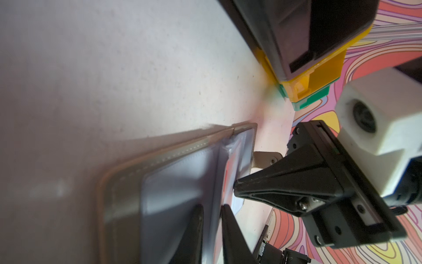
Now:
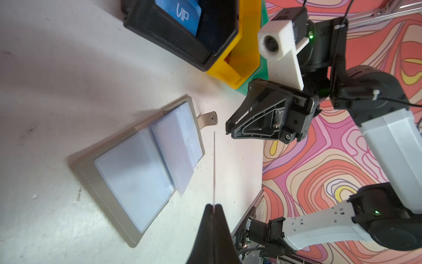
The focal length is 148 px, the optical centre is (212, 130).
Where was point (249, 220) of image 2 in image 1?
[263, 243]
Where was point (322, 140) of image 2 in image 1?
hidden
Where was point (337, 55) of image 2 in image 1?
moved
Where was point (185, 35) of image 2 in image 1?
[305, 18]
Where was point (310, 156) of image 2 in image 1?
hidden
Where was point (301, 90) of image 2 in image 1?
moved
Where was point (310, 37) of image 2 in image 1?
out of view
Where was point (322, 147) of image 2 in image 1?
hidden
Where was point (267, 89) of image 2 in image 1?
moved
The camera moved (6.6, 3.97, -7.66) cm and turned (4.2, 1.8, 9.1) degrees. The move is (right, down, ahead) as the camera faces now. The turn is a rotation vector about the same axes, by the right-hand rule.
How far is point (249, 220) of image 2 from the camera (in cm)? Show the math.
In image 1: (263, 243)
Lens distortion: small, but non-square pixels can throw off triangulation
Depth ≈ 51.3 cm
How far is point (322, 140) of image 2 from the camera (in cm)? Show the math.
In image 1: hidden, so can't triangulate
Depth ≈ 67.4 cm
